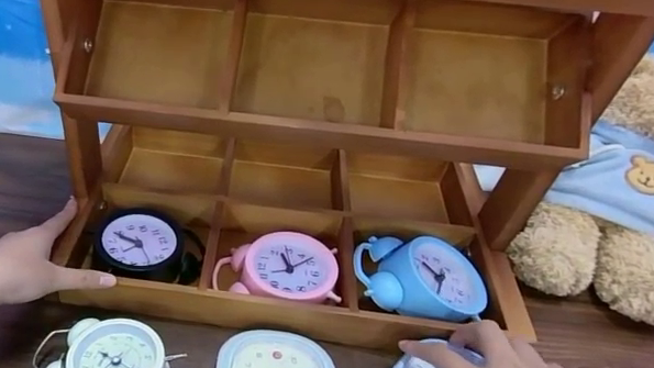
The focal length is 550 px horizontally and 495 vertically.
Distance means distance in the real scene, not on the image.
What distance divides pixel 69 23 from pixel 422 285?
0.38 m

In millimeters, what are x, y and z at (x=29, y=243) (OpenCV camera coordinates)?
(-233, 53, 399)

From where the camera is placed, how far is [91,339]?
404 millimetres

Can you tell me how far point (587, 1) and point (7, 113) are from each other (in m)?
0.62

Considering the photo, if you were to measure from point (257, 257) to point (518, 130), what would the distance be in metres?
0.25

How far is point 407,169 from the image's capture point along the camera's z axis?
2.302 ft

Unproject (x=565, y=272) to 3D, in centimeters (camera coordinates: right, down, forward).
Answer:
(21.9, 9.3, 59.3)

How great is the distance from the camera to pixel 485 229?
0.60 meters

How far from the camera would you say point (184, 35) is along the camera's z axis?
460 millimetres

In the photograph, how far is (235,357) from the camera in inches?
17.49

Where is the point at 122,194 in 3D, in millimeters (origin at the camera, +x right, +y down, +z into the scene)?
(-212, 13, 549)

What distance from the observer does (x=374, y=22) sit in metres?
0.49

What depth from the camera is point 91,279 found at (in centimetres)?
43.0

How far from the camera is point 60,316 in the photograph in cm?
46.0

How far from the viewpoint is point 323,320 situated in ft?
1.61
